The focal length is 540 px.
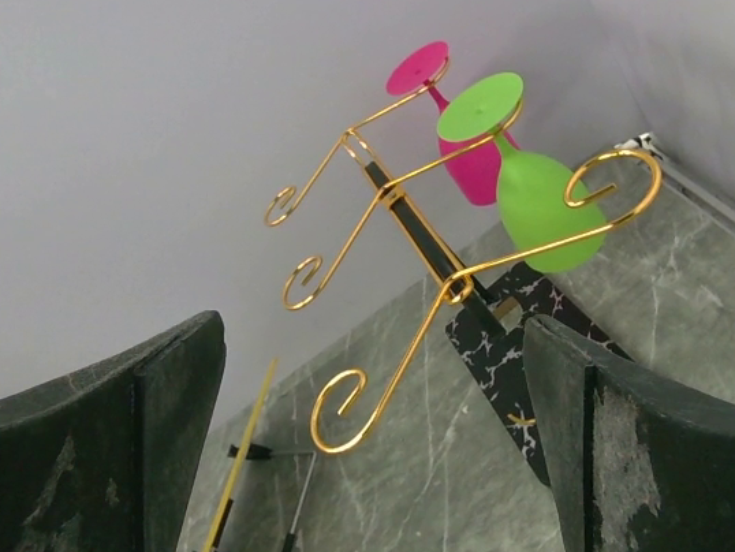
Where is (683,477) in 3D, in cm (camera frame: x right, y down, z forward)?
(4.0, 2.6, 6.7)

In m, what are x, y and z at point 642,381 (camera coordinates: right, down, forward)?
(0.048, 0.019, 0.092)

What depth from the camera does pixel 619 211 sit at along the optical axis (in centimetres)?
64.1

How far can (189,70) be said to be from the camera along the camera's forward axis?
0.597 meters

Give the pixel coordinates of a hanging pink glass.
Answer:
(466, 161)

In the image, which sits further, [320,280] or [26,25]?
[320,280]

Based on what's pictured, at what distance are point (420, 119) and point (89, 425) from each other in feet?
2.083

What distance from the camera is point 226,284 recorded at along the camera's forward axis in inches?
30.46

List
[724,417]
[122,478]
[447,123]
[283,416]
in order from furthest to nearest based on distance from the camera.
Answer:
[283,416] > [447,123] > [122,478] > [724,417]

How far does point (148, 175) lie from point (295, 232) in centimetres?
19.7

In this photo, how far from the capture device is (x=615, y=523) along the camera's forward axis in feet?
0.290

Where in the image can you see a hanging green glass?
[548, 209]

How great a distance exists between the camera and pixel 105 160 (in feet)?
2.114

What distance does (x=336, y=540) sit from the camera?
63.0 centimetres

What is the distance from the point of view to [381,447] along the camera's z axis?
26.31 inches

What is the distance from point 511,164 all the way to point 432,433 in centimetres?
33.9

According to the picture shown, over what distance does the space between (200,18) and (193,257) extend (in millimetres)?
308

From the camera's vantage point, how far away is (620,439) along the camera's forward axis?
8.5cm

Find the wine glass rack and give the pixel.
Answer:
[455, 288]

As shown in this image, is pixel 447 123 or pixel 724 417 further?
pixel 447 123
